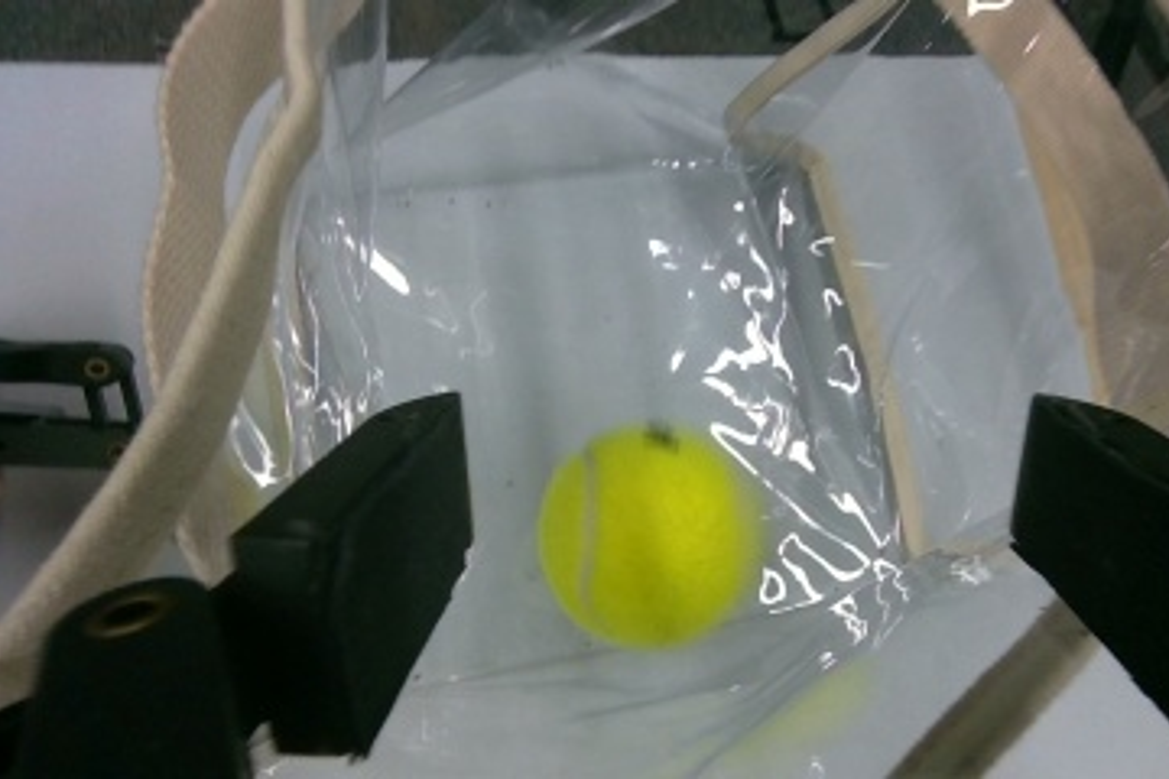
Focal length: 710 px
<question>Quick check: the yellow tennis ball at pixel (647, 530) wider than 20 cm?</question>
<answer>no</answer>
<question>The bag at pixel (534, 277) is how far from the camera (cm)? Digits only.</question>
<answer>30.9</answer>
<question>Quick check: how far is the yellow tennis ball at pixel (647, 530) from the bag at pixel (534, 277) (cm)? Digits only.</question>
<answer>12.1</answer>
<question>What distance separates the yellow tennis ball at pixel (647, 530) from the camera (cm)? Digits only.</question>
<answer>27.5</answer>
